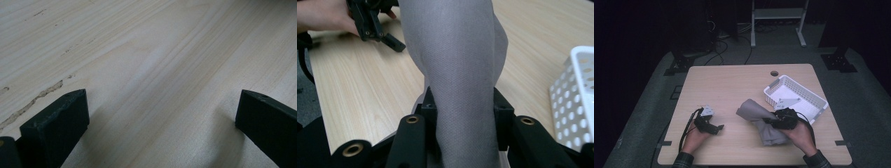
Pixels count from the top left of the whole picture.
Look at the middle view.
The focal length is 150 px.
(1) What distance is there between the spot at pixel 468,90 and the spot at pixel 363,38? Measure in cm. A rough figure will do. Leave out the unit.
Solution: 25
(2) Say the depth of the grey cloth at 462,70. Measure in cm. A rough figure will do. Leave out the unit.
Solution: 8
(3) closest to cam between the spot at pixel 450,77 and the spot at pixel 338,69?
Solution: spot at pixel 450,77
